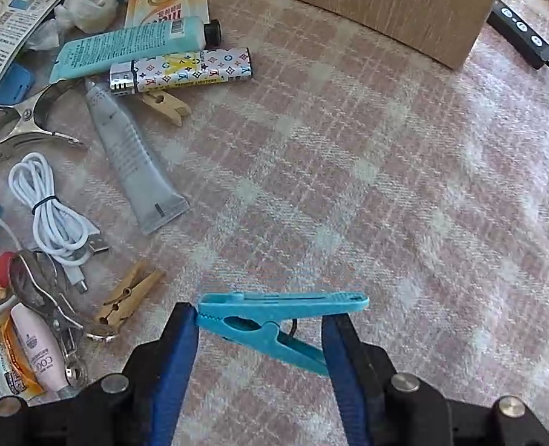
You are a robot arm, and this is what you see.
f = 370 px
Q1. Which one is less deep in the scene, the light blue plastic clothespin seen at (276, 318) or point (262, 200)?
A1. the light blue plastic clothespin seen at (276, 318)

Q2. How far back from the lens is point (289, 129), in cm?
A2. 21.5 centimetres

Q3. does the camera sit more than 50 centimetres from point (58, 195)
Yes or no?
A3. no

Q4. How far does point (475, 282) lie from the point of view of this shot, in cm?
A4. 18.9 centimetres

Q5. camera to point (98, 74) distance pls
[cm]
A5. 22.8 centimetres

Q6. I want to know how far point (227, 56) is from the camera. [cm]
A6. 21.7 centimetres

